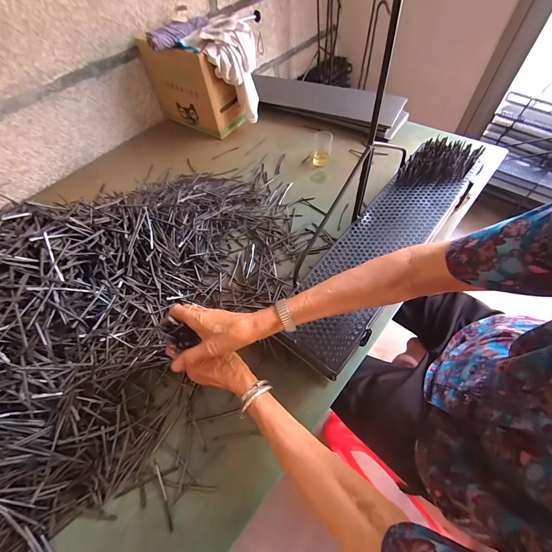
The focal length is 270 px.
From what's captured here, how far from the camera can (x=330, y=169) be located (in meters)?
0.804

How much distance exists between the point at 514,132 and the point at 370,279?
1.704 m

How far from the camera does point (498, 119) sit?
55.29 inches

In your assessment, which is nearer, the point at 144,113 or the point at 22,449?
the point at 22,449

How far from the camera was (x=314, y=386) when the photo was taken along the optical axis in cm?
47.4

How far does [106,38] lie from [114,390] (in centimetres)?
99.9

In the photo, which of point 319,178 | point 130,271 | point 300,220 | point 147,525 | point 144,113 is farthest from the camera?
point 144,113

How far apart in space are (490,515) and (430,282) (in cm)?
23.2

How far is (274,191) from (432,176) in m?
0.395

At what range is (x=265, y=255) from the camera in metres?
0.633

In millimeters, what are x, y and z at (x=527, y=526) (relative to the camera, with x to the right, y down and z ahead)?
(190, 189, 201)

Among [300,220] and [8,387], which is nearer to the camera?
[8,387]

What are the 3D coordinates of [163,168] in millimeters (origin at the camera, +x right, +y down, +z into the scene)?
(-370, -356, 878)

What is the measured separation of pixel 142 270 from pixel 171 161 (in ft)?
1.674

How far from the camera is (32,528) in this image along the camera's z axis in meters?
0.382

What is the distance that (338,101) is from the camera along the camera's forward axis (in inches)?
38.22

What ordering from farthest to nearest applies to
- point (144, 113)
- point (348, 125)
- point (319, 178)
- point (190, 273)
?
point (144, 113), point (348, 125), point (319, 178), point (190, 273)

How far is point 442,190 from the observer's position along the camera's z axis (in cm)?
58.4

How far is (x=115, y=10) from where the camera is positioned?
0.785 m

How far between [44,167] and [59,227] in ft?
1.862

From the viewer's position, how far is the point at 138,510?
15.73 inches

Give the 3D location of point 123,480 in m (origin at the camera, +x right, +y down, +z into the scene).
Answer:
(-0.241, 0.324, 0.422)

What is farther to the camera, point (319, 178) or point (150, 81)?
point (150, 81)
